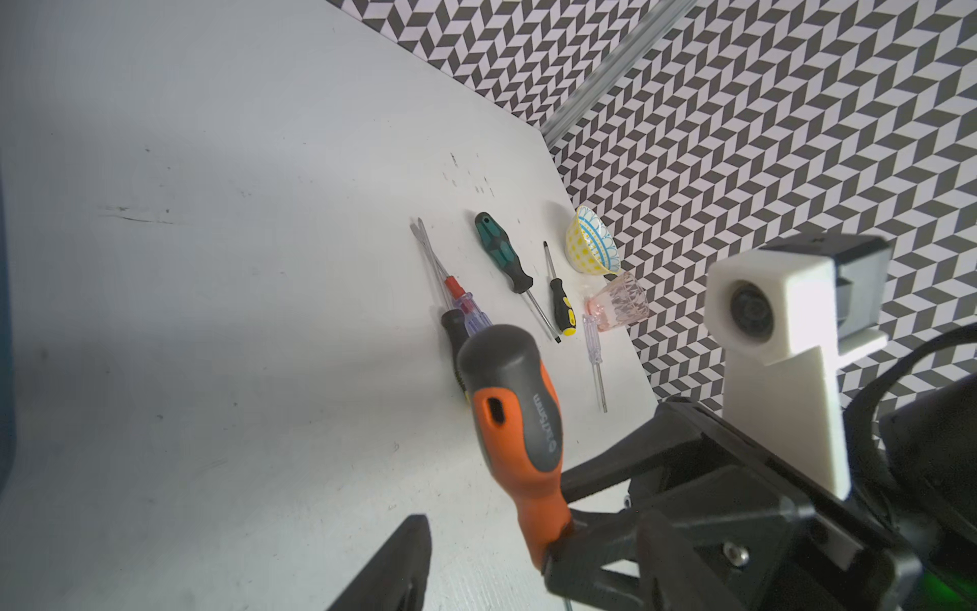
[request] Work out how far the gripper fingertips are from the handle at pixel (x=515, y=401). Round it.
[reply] 3 centimeters
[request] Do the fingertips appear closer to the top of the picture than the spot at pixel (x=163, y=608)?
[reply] yes
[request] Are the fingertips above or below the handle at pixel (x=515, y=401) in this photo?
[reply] below
